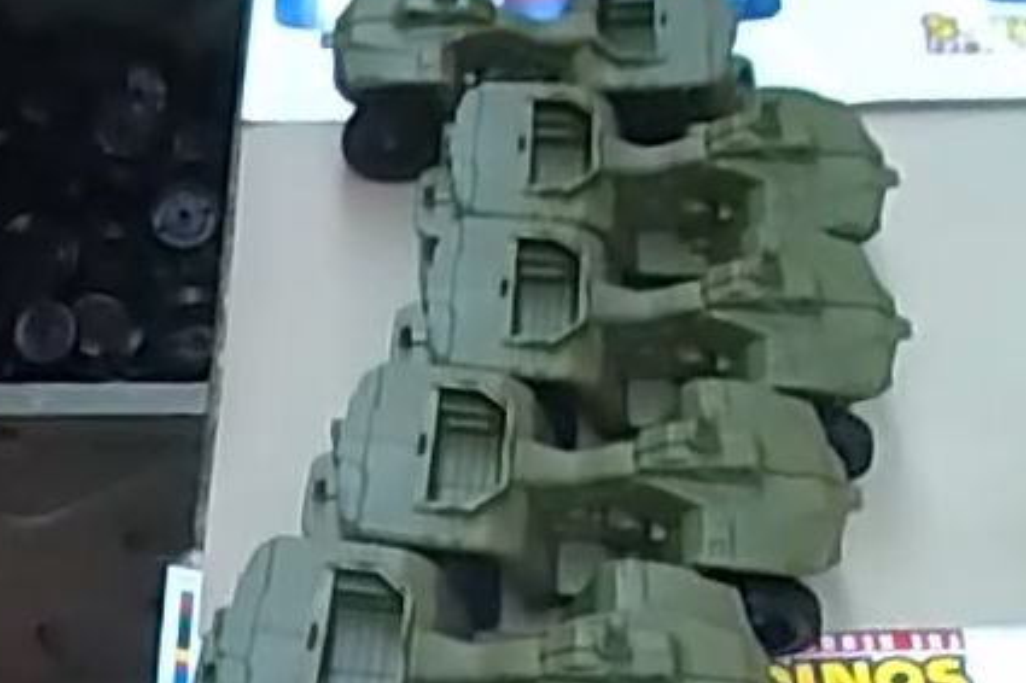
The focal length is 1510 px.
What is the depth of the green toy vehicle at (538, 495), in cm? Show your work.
Edges: (332, 460), (855, 502)
True size ~ 19.1 cm
Size in pixels = sqrt((855 - 332)**2 + (502 - 460)**2) = 525 px
Depth = focal length * true size / size in pixels = 1510 * 19.1 / 525 = 54.9 cm
